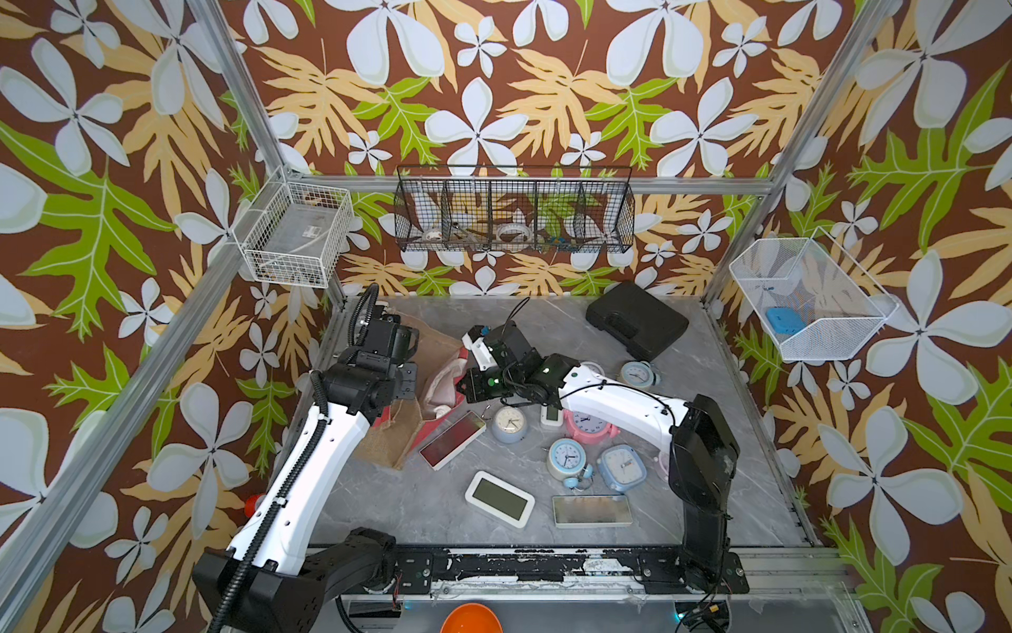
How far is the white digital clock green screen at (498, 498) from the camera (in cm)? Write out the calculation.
Edges: (468, 482), (529, 515)
Real span ≈ 14.2 cm
Span in the image = √((529 - 468)² + (515 - 482)²) = 69 px
Focal length ≈ 390 px
Distance from the camera = focal length · real span / span in the image = 390 · 14.2 / 69 = 80.3 cm
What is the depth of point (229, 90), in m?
0.771
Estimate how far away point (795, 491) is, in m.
0.901
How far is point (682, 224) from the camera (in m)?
1.062
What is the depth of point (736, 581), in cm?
74.4
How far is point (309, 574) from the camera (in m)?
0.471
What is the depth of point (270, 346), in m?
0.914
